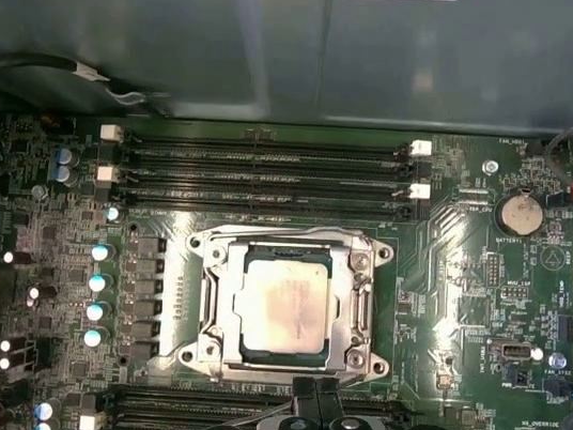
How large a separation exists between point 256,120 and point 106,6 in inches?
3.74

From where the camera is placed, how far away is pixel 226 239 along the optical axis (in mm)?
210

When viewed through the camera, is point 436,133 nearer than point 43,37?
No

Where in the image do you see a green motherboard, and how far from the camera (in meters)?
(462, 294), 0.207 meters

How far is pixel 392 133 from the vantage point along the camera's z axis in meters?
0.214

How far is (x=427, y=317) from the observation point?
0.206 metres

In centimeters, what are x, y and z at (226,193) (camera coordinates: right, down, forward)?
(-3.0, -1.1, 21.4)

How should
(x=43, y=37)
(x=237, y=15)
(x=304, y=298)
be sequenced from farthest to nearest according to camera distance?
(x=304, y=298) → (x=43, y=37) → (x=237, y=15)

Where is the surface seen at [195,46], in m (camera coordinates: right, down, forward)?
(-0.033, -0.061, 0.155)

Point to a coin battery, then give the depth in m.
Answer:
[525, 213], 0.205 m

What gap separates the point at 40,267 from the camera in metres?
0.211

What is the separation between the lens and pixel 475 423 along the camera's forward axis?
200 mm

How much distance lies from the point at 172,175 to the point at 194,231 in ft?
0.098

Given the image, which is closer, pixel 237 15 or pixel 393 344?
pixel 237 15

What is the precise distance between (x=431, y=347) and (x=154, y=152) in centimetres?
16.8

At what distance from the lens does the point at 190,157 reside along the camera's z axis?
21.5 centimetres

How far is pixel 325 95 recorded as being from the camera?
0.616 ft

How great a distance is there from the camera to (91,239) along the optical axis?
213mm
